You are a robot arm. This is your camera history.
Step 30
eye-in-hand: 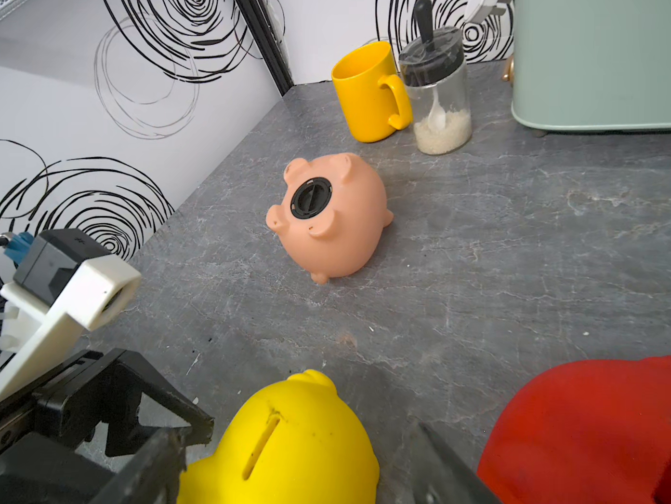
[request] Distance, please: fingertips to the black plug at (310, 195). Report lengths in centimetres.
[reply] Roughly 23.7 centimetres.
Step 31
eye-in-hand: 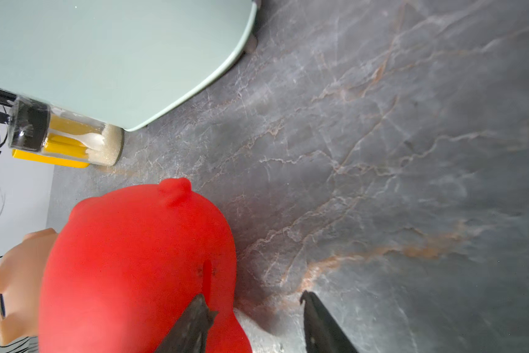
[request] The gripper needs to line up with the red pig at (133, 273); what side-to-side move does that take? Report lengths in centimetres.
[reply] 5.3 centimetres left to line up with the red pig at (133, 273).
